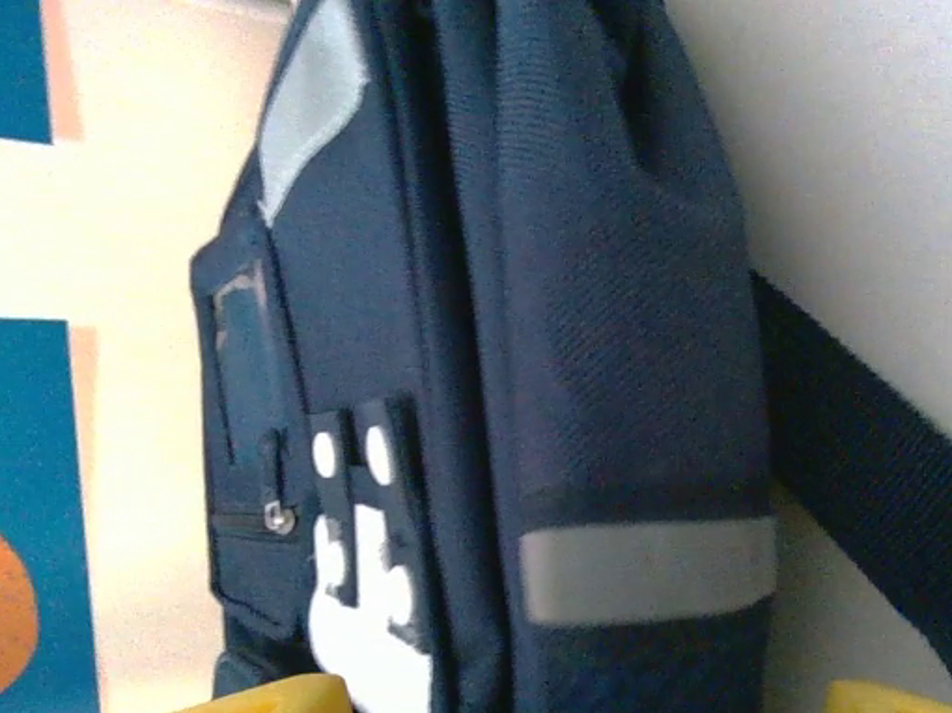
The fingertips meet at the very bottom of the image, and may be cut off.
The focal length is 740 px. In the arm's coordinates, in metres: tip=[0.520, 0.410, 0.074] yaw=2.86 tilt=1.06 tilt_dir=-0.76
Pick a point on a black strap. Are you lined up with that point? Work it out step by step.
Black strap: at (934, 542)
Going straight down, the gripper lands at: (585, 710)
Gap right in the image ~ 0.017 m
Gap up in the image ~ 0.020 m
Image right, in the arm's axes = (cos(yaw), sin(yaw)) = (cos(2.86), sin(2.86)) = (-0.961, 0.278)
Image up, in the arm's axes = (-sin(yaw), cos(yaw)) = (-0.278, -0.961)
Move = gap right * image right + gap up * image up = 0.017 * (-0.961, 0.278) + 0.020 * (-0.278, -0.961) = (-0.022, -0.014) m
New position = tip + move = (0.520, 0.410) + (-0.022, -0.014) = (0.498, 0.396) m
Distance to move = sqrt((-0.022)**2 + (-0.014)**2) = 0.026 m
Lined up (within 0.02 m)? 0.026 >= 0.02, so no
